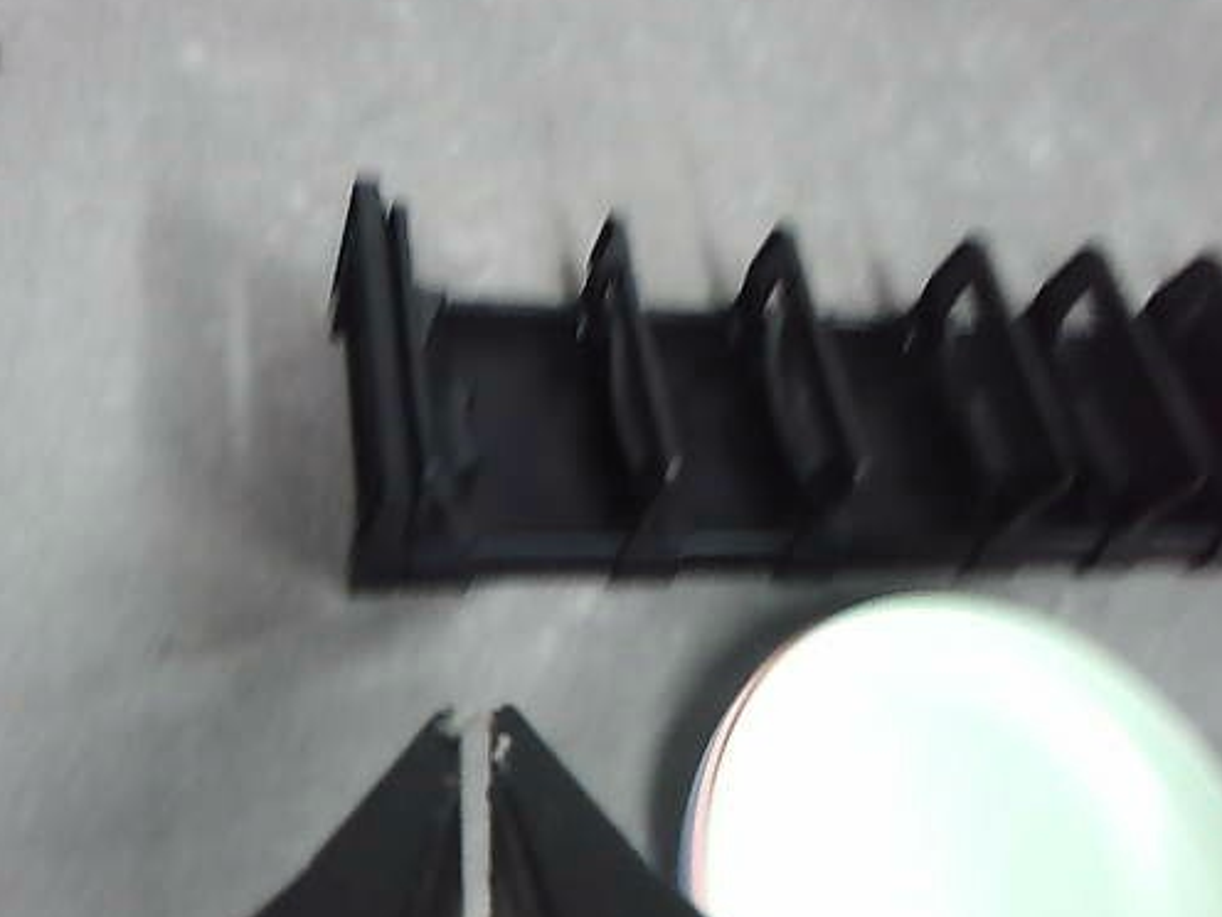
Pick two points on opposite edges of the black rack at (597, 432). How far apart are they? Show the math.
True size ~ 12.1 cm
Edge pixels: (789, 232), (789, 570)
Apparent size = 570 - 232 = 338 px
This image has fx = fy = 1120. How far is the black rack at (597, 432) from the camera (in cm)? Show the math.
Depth = focal length * true size / apparent size = 1120 * 12.1 / 338 = 40.1 cm
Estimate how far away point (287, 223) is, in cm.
44.8
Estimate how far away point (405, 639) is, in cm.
37.7
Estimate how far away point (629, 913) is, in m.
0.081
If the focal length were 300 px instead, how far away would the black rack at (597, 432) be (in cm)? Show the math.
Depth = focal length * true size / apparent size = 300 * 12.1 / 338 = 10.7 cm
